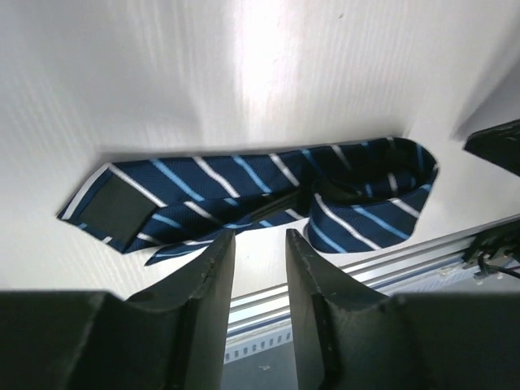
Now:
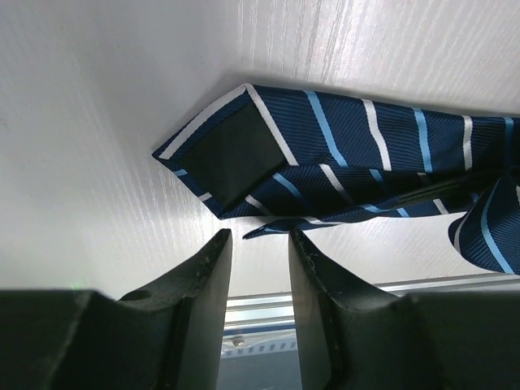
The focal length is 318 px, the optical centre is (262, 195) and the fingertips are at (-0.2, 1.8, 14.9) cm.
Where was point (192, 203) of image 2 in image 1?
[99, 246]
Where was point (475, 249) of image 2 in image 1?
[317, 241]
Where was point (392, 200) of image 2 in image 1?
[247, 217]
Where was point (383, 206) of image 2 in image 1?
[241, 223]
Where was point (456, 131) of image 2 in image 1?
[270, 164]
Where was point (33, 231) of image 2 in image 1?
out of view
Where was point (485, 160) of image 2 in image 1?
[306, 177]
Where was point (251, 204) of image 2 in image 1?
[143, 239]
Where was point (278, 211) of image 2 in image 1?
[167, 240]
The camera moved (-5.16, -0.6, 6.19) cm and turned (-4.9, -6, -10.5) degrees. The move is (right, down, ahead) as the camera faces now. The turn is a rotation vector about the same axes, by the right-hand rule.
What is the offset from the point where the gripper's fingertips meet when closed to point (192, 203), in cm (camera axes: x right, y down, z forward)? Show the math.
Match in image 1: (99, 246)
Lens distortion: small
Corrected for the turn = (99, 246) rotated by (4.9, 6, 10.5) degrees = (136, 191)
Shift in x = 136 - 192 = -56 px
Pixels from centre = 136 - 262 = -126 px
Depth = (focal length × move right - pixels from centre × move ahead) / shift = (318 × (-5.16) - (-126) × 6.19) / (-56) = (-1640.88 - (-779.94)) / (-56) = -860.94 / (-56) = 15.4 cm
Right of the camera = (x - centre x) × depth / focal length = (192 - 262) × 15.4 / 318 = -3.4 cm
Down from the camera = (y - centre y) × depth / focal length = (203 - 195) × 15.4 / 318 = 0.4 cm
From the fingertips = (right, down, depth) - fingertips = (-3.4, 0.4, 15.4) - (-0.2, 1.8, 14.9) = (-3.2, -1.4, 0.5) cm
If I closed now, would that point be between the fingertips? maybe
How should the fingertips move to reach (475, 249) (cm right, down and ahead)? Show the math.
Match in image 1: (317, 241)
Lens distortion: small
Corrected for the turn = (317, 241) rotated by (4.9, 6, 10.5) degrees = (344, 227)
Shift in x = 344 - 475 = -131 px
Pixels from centre = 344 - 262 = 82 px
Depth = (focal length × move right - pixels from centre × move ahead) / shift = (318 × (-5.16) - 82 × 6.19) / (-131) = (-1640.88 - 507.58) / (-131) = -2148.46 / (-131) = 16.4 cm
Right of the camera ≈ 11.2 cm
Down from the camera ≈ 2.9 cm
From the fingertips = (right, down, depth) - fingertips = (11.2, 2.9, 16.4) - (-0.2, 1.8, 14.9) = (11.4, 1.1, 1.5) cm
If I closed now, would that point be between the fingertips? no
